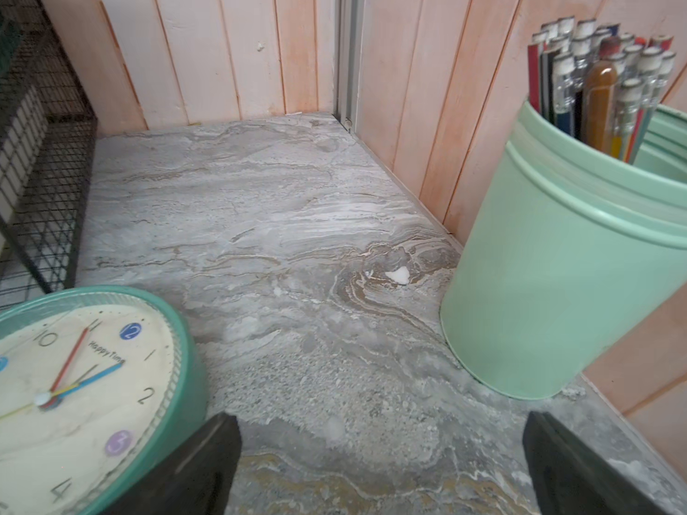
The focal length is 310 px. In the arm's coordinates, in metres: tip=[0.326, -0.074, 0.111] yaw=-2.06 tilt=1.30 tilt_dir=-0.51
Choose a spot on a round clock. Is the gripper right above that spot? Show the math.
Round clock: at (83, 393)
Going straight down, the gripper lands at: (373, 510)
Error right in the picture ≈ -0.147 m
Error up in the picture ≈ 0.031 m
Picture right, in the arm's axes = (cos(yaw), sin(yaw)) = (cos(-2.06), sin(-2.06)) = (-0.470, -0.883)
Picture up, in the arm's axes = (-sin(yaw), cos(yaw)) = (0.883, -0.470)
Move = error right × picture right + error up × picture up = -0.147 × (-0.470, -0.883) + 0.031 × (0.883, -0.470) = (0.096, 0.115) m
Goal = tip + move = (0.326, -0.074) + (0.096, 0.115) = (0.422, 0.041) m
Length of the move = √(0.096² + 0.115²) = 0.150 m
Lined up (within 0.02 m)? 0.150 ≥ 0.02, so no
